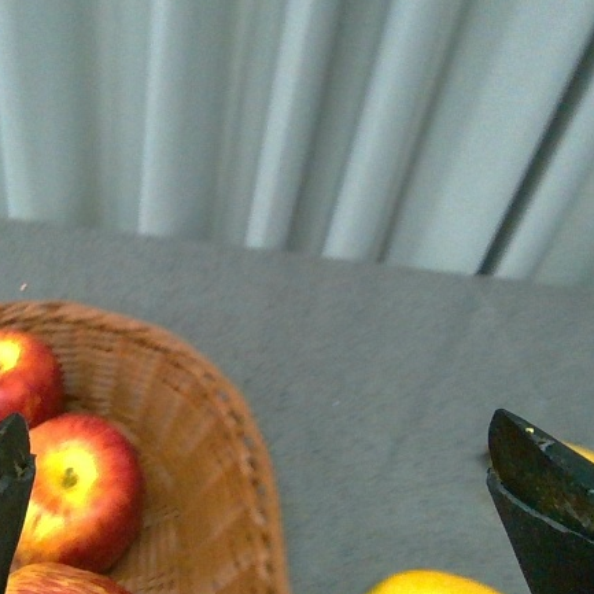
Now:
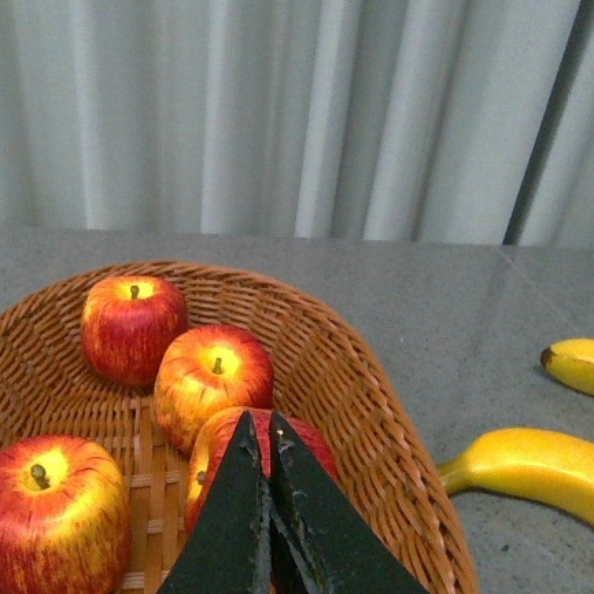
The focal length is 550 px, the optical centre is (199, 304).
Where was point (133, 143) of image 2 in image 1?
[64, 125]
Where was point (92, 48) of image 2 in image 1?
[9, 10]
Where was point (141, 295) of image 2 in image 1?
[0, 367]
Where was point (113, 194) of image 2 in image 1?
[39, 181]
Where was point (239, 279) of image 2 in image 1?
[139, 336]
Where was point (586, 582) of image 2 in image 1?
out of view
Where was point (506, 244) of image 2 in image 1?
[481, 275]
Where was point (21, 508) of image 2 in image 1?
out of view
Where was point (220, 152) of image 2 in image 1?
[162, 146]
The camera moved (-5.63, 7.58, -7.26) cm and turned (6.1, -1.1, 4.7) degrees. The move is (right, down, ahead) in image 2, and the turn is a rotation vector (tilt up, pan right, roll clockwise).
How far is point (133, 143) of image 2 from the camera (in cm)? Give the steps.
Match in image 1: (64, 125)
Lens distortion: small
Corrected for the turn = (64, 125) rotated by (-6.1, 1.1, -4.7) degrees = (67, 199)
Parallax in x = 67 - 133 = -66 px
Pixels from centre = 67 - 199 = -132 px
Depth = (focal length * move right - pixels from centre * move ahead) / parallax = (550 * (-5.63) - (-132) * (-7.26)) / (-66) = (-3096.5 - 958.32) / (-66) = -4054.82 / (-66) = 61.4 cm
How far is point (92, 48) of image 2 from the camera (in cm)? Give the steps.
Match in image 1: (9, 10)
Lens distortion: small
Corrected for the turn = (9, 10) rotated by (-6.1, 1.1, -4.7) degrees = (10, 98)
Parallax in x = 10 - 92 = -82 px
Pixels from centre = 10 - 199 = -189 px
Depth = (focal length * move right - pixels from centre * move ahead) / parallax = (550 * (-5.63) - (-189) * (-7.26)) / (-82) = (-3096.5 - 1372.14) / (-82) = -4468.64 / (-82) = 54.5 cm
